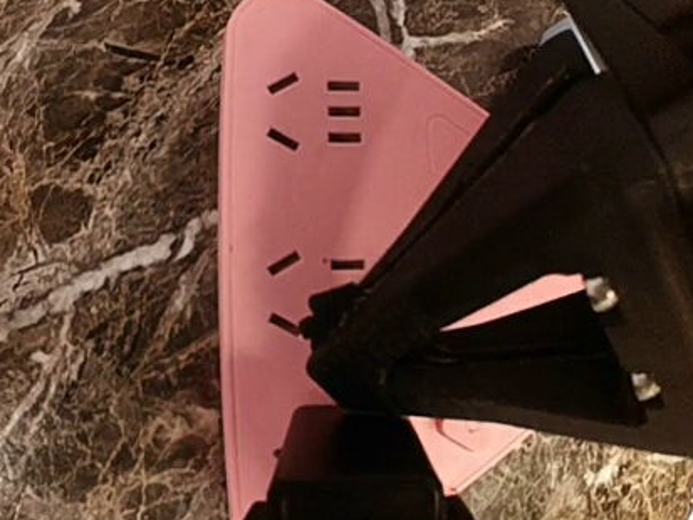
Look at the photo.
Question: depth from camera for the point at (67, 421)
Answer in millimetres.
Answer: Close to 138 millimetres.

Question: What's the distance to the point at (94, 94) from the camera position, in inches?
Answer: Roughly 5.7 inches.

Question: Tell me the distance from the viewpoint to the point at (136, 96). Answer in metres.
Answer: Roughly 0.148 metres from the viewpoint.

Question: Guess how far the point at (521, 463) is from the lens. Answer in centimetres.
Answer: Roughly 18.2 centimetres.

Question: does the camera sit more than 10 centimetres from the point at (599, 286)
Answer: no

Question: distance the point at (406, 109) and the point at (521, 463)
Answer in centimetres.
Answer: 12.5 centimetres

